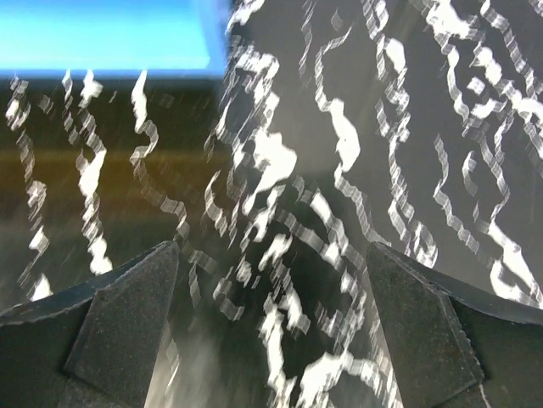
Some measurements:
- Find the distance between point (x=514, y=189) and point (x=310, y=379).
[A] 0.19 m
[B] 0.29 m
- [A]
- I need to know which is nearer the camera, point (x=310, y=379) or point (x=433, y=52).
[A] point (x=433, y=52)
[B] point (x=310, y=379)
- [B]
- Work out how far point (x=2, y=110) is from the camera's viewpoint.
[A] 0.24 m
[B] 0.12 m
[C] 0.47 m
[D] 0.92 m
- [A]
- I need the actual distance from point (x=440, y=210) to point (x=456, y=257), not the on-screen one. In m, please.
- 0.03 m
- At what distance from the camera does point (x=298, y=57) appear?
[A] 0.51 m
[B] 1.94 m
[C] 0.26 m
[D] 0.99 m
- [C]
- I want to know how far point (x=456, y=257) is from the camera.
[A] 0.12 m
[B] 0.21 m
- [B]
